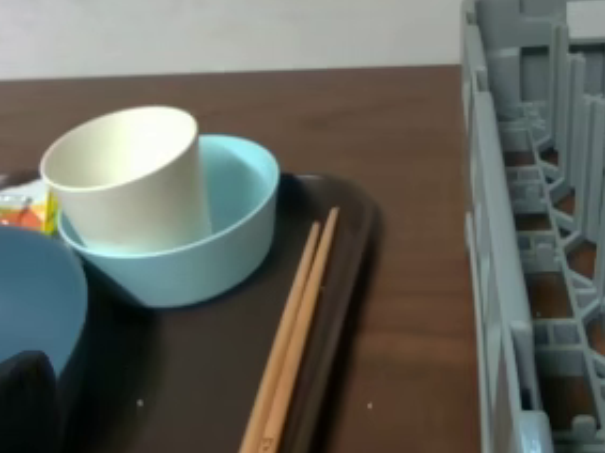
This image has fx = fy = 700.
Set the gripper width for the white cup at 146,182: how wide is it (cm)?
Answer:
Roughly 6.7 centimeters.
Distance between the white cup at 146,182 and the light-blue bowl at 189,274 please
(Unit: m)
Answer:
Roughly 0.055 meters.
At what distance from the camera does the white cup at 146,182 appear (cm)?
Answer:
Roughly 32.2 centimeters.
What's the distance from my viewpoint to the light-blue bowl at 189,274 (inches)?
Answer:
Roughly 13.7 inches.
